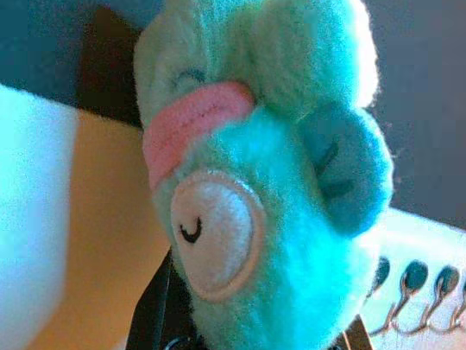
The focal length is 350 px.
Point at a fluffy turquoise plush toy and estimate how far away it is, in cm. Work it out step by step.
Pixel: (268, 159)
Endpoints: (154, 197), (391, 163)
Span in the image = √((391 - 154)² + (197 - 163)²) = 239 px
Real span ≈ 4.1 cm
Distance = focal length × real span / span in the image = 350 × 4.1 / 239 = 6.0 cm
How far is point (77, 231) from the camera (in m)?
0.096
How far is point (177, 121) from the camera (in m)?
0.066
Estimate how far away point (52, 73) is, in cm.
8.9
